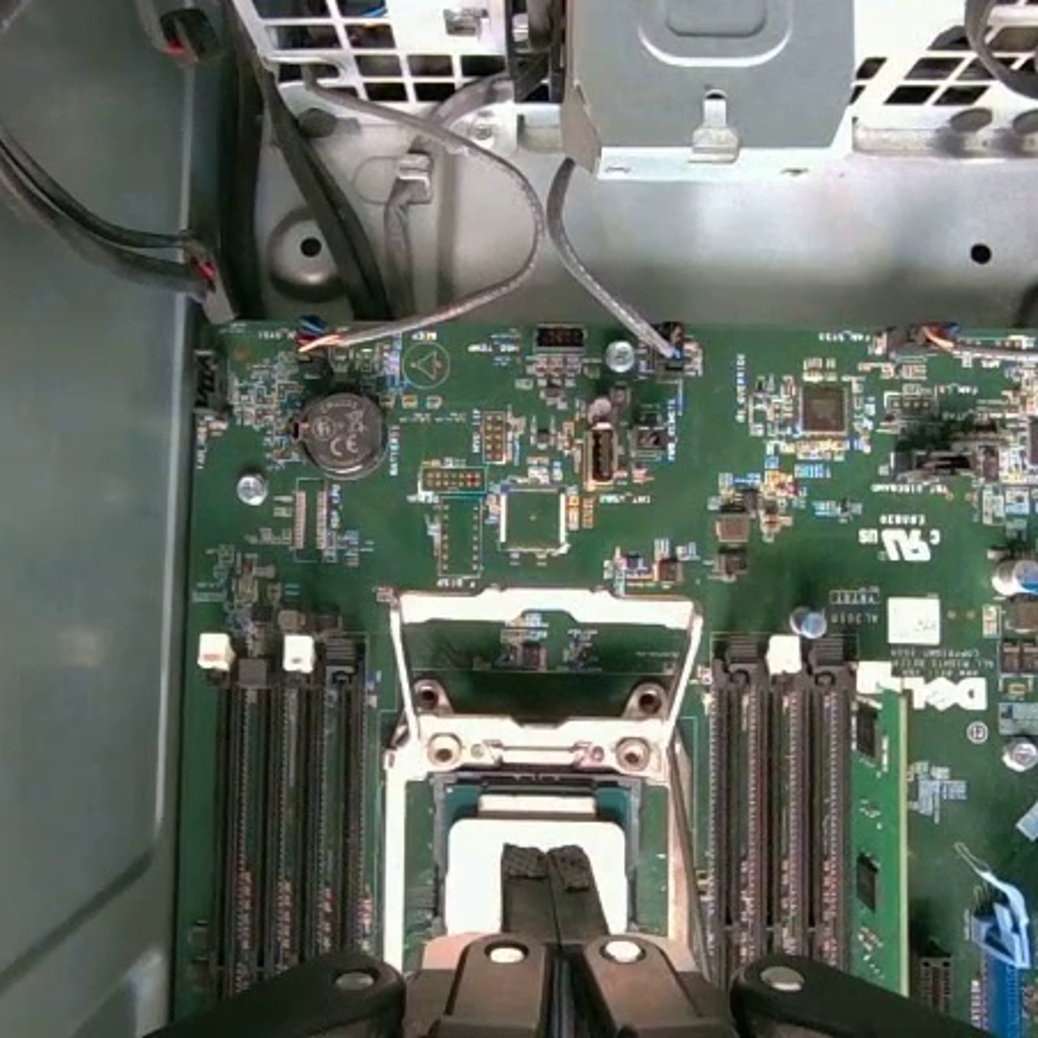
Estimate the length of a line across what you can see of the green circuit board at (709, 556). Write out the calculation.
Actual span ~ 15.5 cm
Edges: (700, 954), (715, 330)
Span in pixels = sqrt((715 - 700)**2 + (954 - 330)**2) = 624 px
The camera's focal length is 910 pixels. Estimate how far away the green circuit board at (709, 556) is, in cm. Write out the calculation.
Depth = focal length * actual span / span in pixels = 910 * 15.5 / 624 = 22.6 cm
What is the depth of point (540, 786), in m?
0.222
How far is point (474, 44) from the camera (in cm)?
21.7
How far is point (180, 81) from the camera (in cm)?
22.6
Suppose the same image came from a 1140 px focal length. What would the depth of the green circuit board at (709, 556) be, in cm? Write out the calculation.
Depth = focal length * actual span / span in pixels = 1140 * 15.5 / 624 = 28.3 cm
